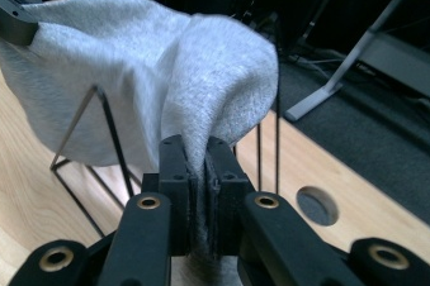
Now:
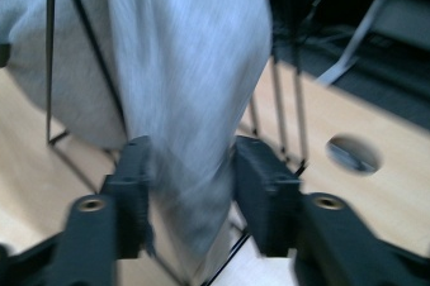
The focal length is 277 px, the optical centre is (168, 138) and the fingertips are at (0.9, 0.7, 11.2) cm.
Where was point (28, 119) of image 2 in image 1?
[32, 142]
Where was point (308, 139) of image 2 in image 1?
[282, 185]
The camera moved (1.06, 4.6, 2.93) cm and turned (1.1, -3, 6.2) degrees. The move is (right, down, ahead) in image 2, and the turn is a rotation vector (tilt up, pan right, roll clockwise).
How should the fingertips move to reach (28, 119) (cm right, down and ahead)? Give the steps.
In image 1: (32, 142)
Lens distortion: small
Corrected for the turn = (32, 142) rotated by (-1.1, 3, -6.2) degrees = (51, 161)
Shift in y = 161 − 119 = 42 px
Pixels from centre = 161 − 138 = 23 px
Depth = (focal length × move down − pixels from centre × move ahead) ÷ shift = (277 × 4.6 − 23 × 2.93) ÷ 42 = (1274.2 − 67.39) ÷ 42 = 1206.81 ÷ 42 = 28.7 cm
Right of the camera = (x − centre x) × depth ÷ focal length = (28 − 168) × 28.7 ÷ 277 = -14.5 cm
Down from the camera = (y − centre y) × depth ÷ focal length = (119 − 138) × 28.7 ÷ 277 = -2.0 cm
Offset = (right, down, depth) − fingertips = (-14.5, -2.0, 28.7) − (0.9, 0.7, 11.2) = (-15.4, -2.7, 17.5) cm
Between the fingers? no
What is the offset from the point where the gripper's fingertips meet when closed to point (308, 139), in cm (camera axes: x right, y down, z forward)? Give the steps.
In image 1: (282, 185)
Lens distortion: small
Corrected for the turn = (282, 185) rotated by (-1.1, 3, -6.2) degrees = (305, 178)
Shift in y = 178 − 139 = 39 px
Pixels from centre = 178 − 138 = 40 px
Depth = (focal length × move down − pixels from centre × move ahead) ÷ shift = (277 × 4.6 − 40 × 2.93) ÷ 39 = (1274.2 − 117.2) ÷ 39 = 1157 ÷ 39 = 29.7 cm
Right of the camera ≈ 15.2 cm
Down from the camera ≈ 0.1 cm
Offset = (right, down, depth) − fingertips = (15.2, 0.1, 29.7) − (0.9, 0.7, 11.2) = (14.3, -0.6, 18.5) cm
Between the fingers? no
